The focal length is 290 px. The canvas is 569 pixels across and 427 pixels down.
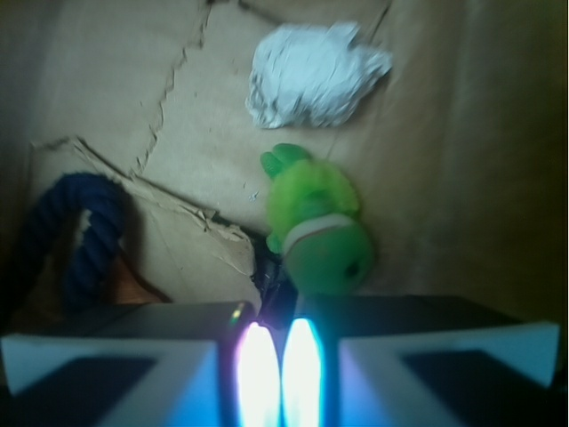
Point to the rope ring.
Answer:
(79, 232)

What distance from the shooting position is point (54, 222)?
0.546 ft

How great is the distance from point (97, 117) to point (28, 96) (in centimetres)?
4.5

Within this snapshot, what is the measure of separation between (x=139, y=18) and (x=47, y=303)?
191mm

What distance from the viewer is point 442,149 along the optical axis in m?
0.14

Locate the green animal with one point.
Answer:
[318,223]

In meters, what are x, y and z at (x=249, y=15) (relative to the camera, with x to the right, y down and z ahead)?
(-0.011, -0.106, 0.148)

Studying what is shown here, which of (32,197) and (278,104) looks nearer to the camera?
(278,104)

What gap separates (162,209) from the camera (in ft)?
0.57

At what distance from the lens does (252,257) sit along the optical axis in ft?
0.55

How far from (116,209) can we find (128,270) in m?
0.05

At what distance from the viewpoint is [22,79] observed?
0.520 ft

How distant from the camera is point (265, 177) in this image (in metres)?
0.16

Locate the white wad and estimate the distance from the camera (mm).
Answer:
[311, 76], 112 mm

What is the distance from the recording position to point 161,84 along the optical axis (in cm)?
16.2

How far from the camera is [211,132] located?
16.3 centimetres

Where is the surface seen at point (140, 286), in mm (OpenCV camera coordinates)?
(-82, 44, 183)

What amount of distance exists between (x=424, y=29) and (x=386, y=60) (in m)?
0.04
